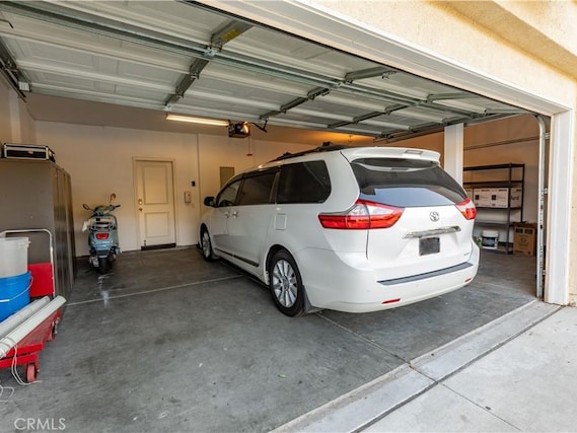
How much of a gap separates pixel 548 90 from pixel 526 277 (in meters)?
2.73

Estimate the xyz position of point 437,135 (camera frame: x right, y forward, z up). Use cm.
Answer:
(379, 760, 208)

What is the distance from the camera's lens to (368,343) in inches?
97.9

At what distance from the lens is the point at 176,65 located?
2.63 meters

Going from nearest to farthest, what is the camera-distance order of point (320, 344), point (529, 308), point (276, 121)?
1. point (320, 344)
2. point (529, 308)
3. point (276, 121)

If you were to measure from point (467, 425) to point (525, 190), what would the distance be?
6.53 metres

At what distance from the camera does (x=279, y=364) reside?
2.16 metres

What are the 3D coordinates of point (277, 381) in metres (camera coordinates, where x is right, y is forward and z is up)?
(-0.08, 1.96, -1.12)

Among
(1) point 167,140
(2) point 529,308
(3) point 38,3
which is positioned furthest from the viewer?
(1) point 167,140

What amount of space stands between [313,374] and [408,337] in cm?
103

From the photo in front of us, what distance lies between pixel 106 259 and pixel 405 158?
4.78 metres

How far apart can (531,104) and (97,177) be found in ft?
24.0

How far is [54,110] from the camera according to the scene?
489 centimetres

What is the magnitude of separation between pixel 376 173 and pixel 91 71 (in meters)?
2.77

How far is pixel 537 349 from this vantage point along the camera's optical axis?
2.45 metres

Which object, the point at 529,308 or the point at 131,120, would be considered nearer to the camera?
the point at 529,308

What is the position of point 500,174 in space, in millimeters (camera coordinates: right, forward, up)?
(4738, 6729, 935)

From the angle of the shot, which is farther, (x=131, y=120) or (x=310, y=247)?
(x=131, y=120)

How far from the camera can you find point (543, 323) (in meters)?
2.91

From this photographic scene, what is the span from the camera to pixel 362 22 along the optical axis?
1606mm

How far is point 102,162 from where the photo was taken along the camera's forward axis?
6163 mm

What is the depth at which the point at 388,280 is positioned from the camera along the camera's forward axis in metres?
2.22

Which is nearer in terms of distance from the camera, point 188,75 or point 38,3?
point 38,3
